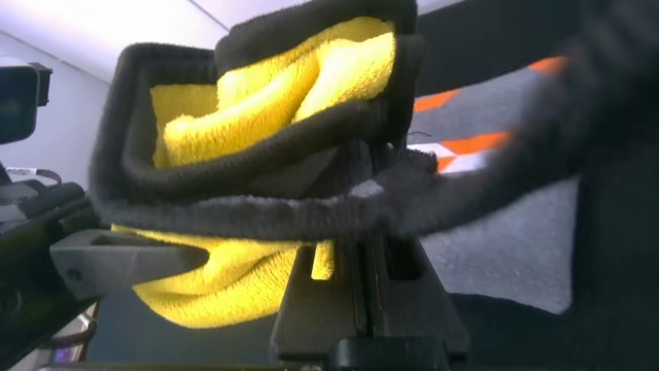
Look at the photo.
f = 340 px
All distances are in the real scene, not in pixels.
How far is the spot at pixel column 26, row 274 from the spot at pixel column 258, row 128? 12.8 cm
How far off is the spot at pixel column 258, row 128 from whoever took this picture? 11.8 cm
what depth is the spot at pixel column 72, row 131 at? 73.3 cm
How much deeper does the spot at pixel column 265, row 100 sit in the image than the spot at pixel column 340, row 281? 2.7 cm
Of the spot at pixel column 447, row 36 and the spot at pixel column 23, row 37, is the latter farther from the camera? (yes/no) yes
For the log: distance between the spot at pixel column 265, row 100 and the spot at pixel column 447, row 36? 35.7 cm
